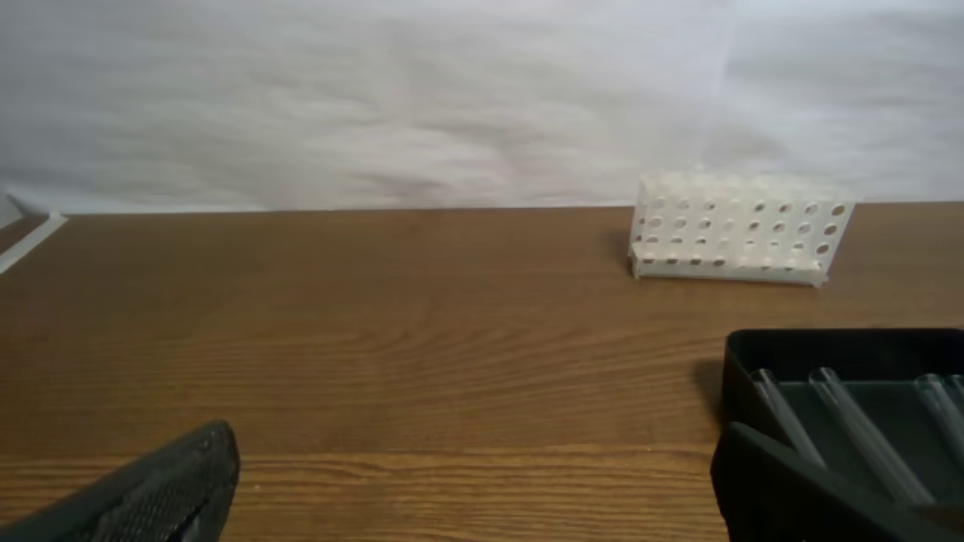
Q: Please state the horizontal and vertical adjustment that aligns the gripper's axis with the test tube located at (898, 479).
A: 24.2 centimeters right / 15.6 centimeters down
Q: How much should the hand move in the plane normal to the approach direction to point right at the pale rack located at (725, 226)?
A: 22.5 centimeters right / 8.7 centimeters down
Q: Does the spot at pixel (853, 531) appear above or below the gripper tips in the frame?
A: below
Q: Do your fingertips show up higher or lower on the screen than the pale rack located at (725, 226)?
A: lower
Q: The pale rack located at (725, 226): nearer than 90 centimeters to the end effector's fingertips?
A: yep
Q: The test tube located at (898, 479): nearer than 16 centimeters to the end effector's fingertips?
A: nope
